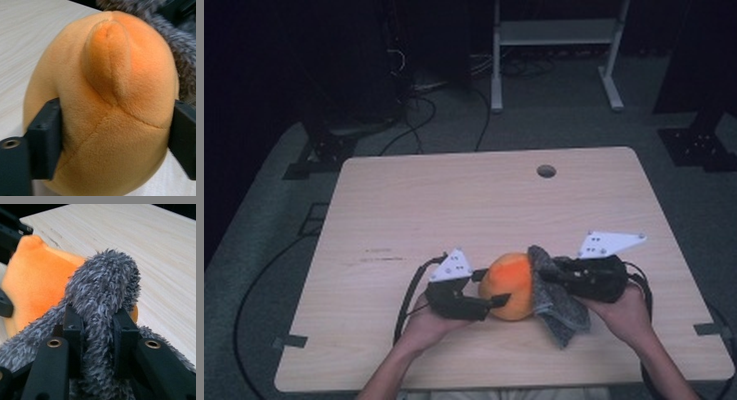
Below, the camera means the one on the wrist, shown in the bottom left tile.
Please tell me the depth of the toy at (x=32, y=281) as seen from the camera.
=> About 145mm.
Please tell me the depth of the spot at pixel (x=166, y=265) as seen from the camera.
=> About 346mm.
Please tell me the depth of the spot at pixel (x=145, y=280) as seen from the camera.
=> About 316mm.
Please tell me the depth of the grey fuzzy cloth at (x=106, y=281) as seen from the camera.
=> About 89mm.
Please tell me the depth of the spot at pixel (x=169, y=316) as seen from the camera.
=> About 265mm.
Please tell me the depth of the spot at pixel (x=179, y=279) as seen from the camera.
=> About 321mm.
